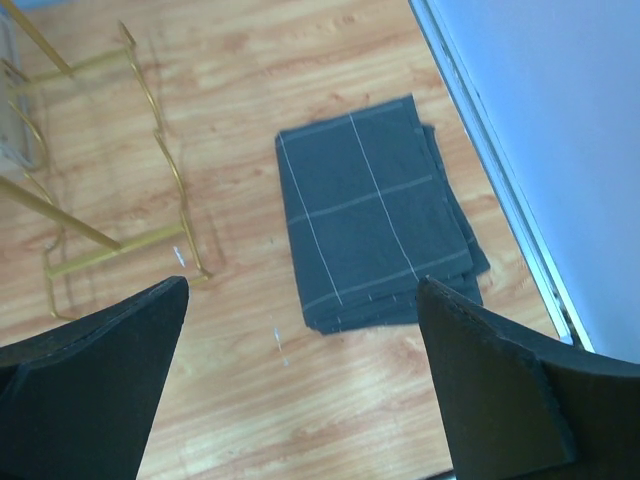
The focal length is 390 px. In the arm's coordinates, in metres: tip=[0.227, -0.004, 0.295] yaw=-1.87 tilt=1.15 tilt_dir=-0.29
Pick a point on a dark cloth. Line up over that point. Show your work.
Dark cloth: at (376, 222)
Spot straight below the gripper: (315, 327)
Gap right in the image ≈ 0.066 m
Gap up in the image ≈ 0.114 m
Image right, in the arm's axes = (cos(yaw), sin(yaw)) = (cos(-1.87), sin(-1.87)) = (-0.295, -0.956)
Image up, in the arm's axes = (-sin(yaw), cos(yaw)) = (0.956, -0.295)
Move = gap right · image right + gap up · image up = 0.066 · (-0.295, -0.956) + 0.114 · (0.956, -0.295) = (0.090, -0.097) m
New position = tip + move = (0.227, -0.004) + (0.090, -0.097) = (0.317, -0.101) m
Length of the move = √(0.090² + (-0.097)²) = 0.132 m
Already lined up (within 0.02 m)? 0.132 ≥ 0.02, so no
